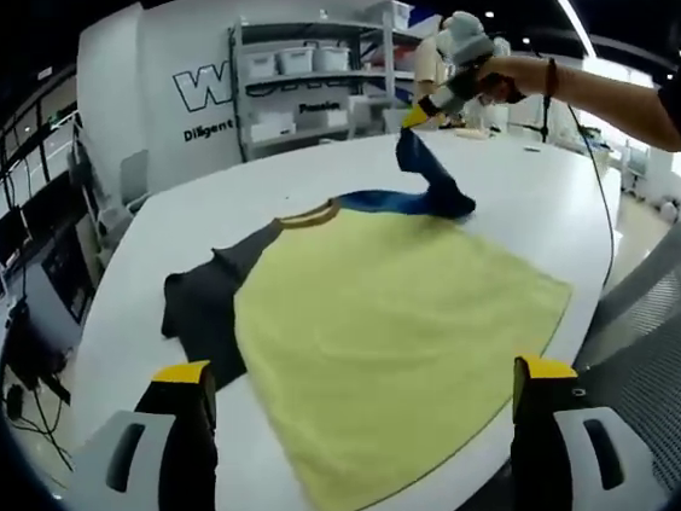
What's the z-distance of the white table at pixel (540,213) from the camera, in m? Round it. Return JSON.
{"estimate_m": 0.41}

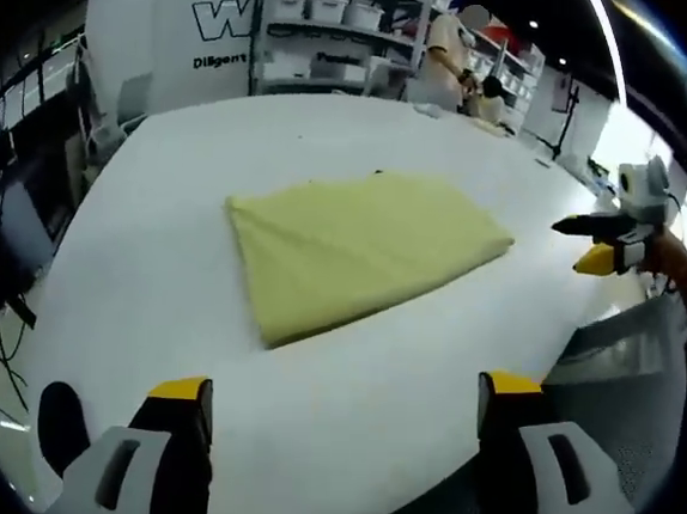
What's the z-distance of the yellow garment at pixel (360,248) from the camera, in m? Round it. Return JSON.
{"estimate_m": 0.28}

